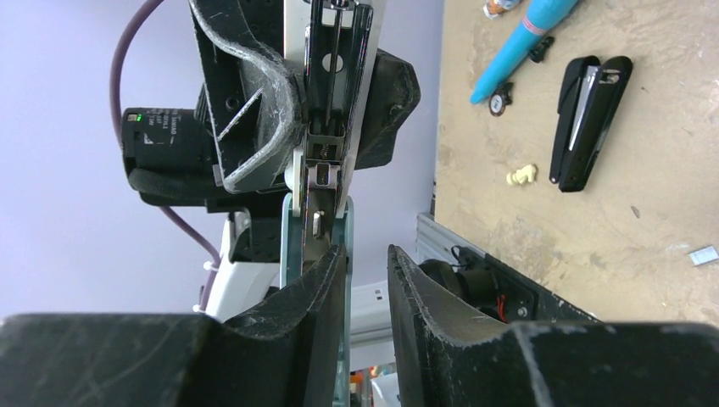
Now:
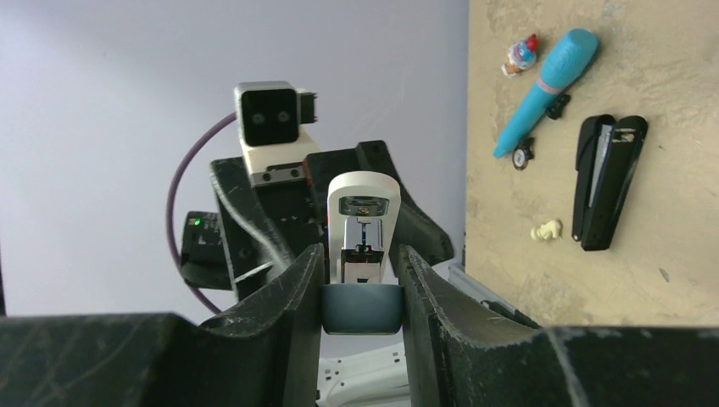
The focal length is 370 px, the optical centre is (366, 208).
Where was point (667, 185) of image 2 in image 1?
[646, 126]
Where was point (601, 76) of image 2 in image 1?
[588, 17]
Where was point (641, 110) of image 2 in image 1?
[627, 51]
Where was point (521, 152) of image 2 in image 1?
[498, 97]
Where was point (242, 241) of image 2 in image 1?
moved
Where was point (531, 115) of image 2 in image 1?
[513, 58]
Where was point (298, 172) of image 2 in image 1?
moved
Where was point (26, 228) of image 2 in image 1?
out of view
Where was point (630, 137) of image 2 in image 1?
[615, 78]
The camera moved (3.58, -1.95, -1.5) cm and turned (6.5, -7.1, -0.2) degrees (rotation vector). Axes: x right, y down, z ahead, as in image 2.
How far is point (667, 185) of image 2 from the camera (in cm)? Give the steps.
Same point in image 1: (646, 126)
Lens distortion: small
With the camera's turn undone = (646, 126) rotated by (-6.5, 7.1, 0.2) degrees = (719, 164)
Parallax in x = 719 - 667 = 52 px
Pixels from centre = 719 - 366 = 353 px
Depth = (focal length * move right - pixels from centre * move ahead) / parallax = (370 * 3.58 - 353 * (-1.5)) / 52 = (1324.6 - (-529.5)) / 52 = 1854.1 / 52 = 35.7 cm
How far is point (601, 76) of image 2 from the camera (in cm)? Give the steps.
Same point in image 1: (588, 17)
Lens distortion: small
With the camera's turn undone = (588, 17) rotated by (-6.5, 7.1, 0.2) degrees = (642, 55)
Parallax in x = 642 - 601 = 41 px
Pixels from centre = 642 - 366 = 276 px
Depth = (focal length * move right - pixels from centre * move ahead) / parallax = (370 * 3.58 - 276 * (-1.5)) / 41 = (1324.6 - (-414)) / 41 = 1738.6 / 41 = 42.4 cm
